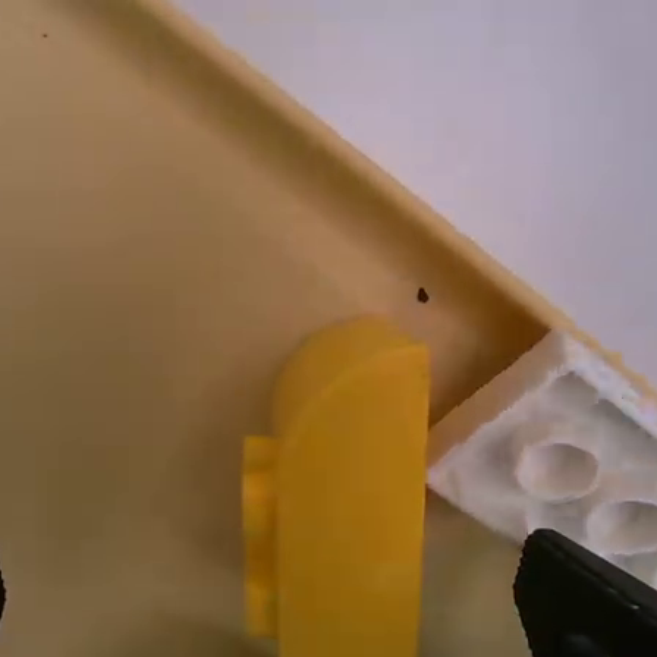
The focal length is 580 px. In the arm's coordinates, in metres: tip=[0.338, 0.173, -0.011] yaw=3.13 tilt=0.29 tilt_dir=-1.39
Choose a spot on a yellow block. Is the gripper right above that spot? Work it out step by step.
Yellow block: at (349, 530)
Where the gripper would land: (261, 565)
Gap right in the image: about 0.013 m
Gap up in the image: about 0.013 m
Image right, in the arm's axes = (cos(yaw), sin(yaw)) = (cos(3.13), sin(3.13)) = (-1.000, 0.012)
Image up, in the arm's axes = (-sin(yaw), cos(yaw)) = (-0.012, -1.000)
Move = gap right * image right + gap up * image up = 0.013 * (-1.000, 0.012) + 0.013 * (-0.012, -1.000) = (-0.013, -0.013) m
New position = tip + move = (0.338, 0.173) + (-0.013, -0.013) = (0.325, 0.160) m
Distance to move = sqrt((-0.013)^2 + (-0.013)^2) = 0.018 m
Lined up (within 0.02 m)? 0.018 < 0.02, so yes
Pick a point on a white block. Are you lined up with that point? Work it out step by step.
White block: at (569, 426)
Where the gripper would land: (261, 565)
Gap right in the image: about 0.050 m
Gap up in the image: about 0.023 m
Image right, in the arm's axes = (cos(yaw), sin(yaw)) = (cos(3.13), sin(3.13)) = (-1.000, 0.012)
Image up, in the arm's axes = (-sin(yaw), cos(yaw)) = (-0.012, -1.000)
Move = gap right * image right + gap up * image up = 0.050 * (-1.000, 0.012) + 0.023 * (-0.012, -1.000) = (-0.050, -0.022) m
New position = tip + move = (0.338, 0.173) + (-0.050, -0.022) = (0.288, 0.151) m
Distance to move = sqrt((-0.050)^2 + (-0.022)^2) = 0.055 m
Lined up (within 0.02 m)? 0.055 >= 0.02, so no
